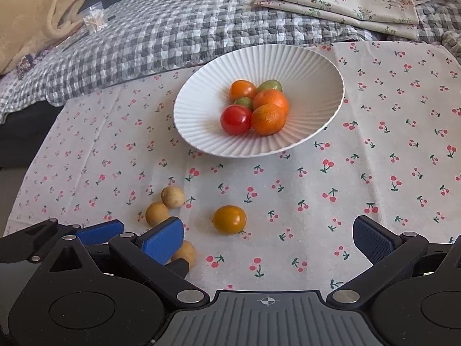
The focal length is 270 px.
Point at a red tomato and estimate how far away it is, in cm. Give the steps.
Location: (235, 118)
Endpoints: (235, 105), (235, 134)
Apparent size = 134 − 105 = 29 px
True size ≈ 3.4 cm
Depth = focal length × true size ÷ apparent size = 270 × 3.4 ÷ 29 = 31.7 cm
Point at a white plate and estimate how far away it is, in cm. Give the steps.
Location: (313, 84)
Endpoints: (174, 124), (341, 77)
Apparent size = √((341 − 174)² + (124 − 77)²) = 173 px
True size ≈ 21.4 cm
Depth = focal length × true size ÷ apparent size = 270 × 21.4 ÷ 173 = 33.4 cm
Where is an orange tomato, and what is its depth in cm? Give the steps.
Location: (241, 87)
Endpoints: (229, 91), (256, 88)
Apparent size = √((256 − 229)² + (91 − 88)²) = 27 px
True size ≈ 3.6 cm
Depth = focal length × true size ÷ apparent size = 270 × 3.6 ÷ 27 = 36.0 cm
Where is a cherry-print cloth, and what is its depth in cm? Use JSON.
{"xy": [413, 151], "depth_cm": 27.8}
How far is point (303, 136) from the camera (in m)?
0.266
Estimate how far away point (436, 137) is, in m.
0.282
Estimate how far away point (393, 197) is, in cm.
25.1
